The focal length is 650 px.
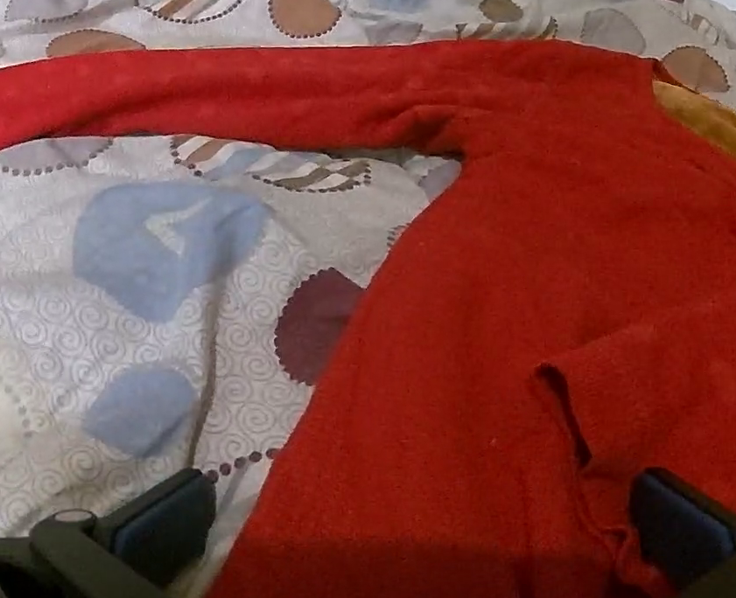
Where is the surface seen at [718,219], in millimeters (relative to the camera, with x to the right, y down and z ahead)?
(140, -33, 232)

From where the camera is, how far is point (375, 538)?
4.12 inches

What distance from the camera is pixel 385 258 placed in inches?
7.13

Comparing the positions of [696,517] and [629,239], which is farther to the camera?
[629,239]

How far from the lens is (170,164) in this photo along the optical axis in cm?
23.3

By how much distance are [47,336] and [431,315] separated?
0.098m

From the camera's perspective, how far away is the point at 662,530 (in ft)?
0.353

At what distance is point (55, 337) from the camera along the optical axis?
0.153 meters

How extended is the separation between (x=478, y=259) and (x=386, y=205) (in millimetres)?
64

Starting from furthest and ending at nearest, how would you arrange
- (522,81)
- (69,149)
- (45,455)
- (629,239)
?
(522,81)
(69,149)
(629,239)
(45,455)

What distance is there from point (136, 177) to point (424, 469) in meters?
0.161

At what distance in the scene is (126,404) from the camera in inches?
5.43

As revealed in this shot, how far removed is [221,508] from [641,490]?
85mm

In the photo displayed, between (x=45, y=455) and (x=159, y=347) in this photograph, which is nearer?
(x=45, y=455)

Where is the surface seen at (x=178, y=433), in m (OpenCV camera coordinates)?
(-0.042, 0.029, 0.135)

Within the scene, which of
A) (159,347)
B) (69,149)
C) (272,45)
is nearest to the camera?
(159,347)

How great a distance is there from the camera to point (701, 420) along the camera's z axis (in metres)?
0.139

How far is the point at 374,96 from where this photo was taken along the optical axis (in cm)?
28.2

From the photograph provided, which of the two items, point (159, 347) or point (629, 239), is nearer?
point (159, 347)

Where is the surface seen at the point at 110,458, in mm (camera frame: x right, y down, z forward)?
(-55, 33, 128)

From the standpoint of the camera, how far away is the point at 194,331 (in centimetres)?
15.3

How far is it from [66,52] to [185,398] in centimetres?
27.5

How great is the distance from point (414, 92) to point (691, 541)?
23.7 cm
